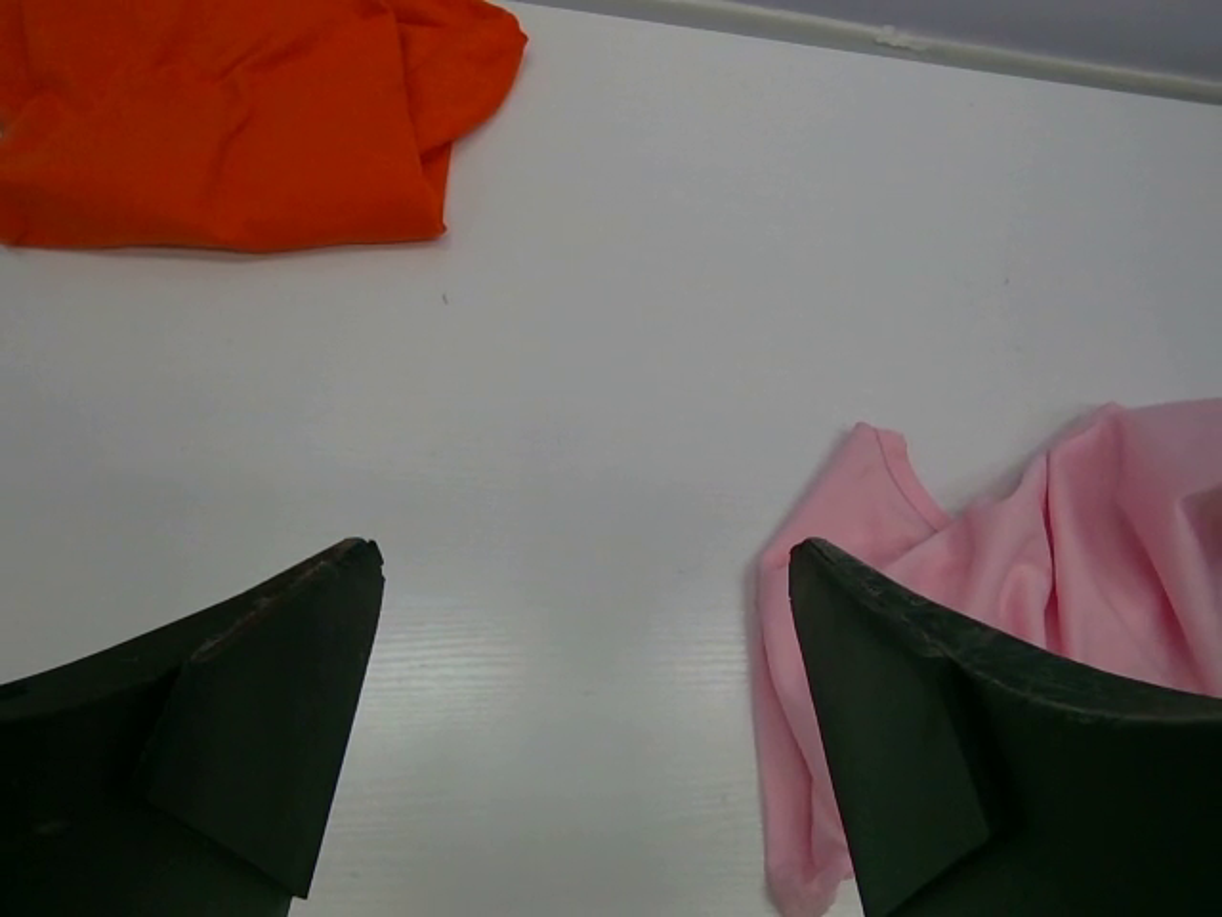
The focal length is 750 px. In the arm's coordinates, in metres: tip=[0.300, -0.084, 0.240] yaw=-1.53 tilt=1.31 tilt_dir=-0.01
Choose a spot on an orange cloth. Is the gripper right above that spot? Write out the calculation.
Orange cloth: at (249, 125)
Spot straight below the gripper: (527, 693)
Error right in the image ≈ -0.168 m
Error up in the image ≈ 0.296 m
Image right, in the arm's axes = (cos(yaw), sin(yaw)) = (cos(-1.53), sin(-1.53)) = (0.041, -0.999)
Image up, in the arm's axes = (-sin(yaw), cos(yaw)) = (0.999, 0.041)
Move = error right * image right + error up * image up = -0.168 * (0.041, -0.999) + 0.296 * (0.999, 0.041) = (0.289, 0.180) m
New position = tip + move = (0.300, -0.084) + (0.289, 0.180) = (0.589, 0.096) m
Length of the move = sqrt(0.289^2 + 0.180^2) = 0.340 m
Lined up (within 0.02 m)? 0.340 >= 0.02, so no
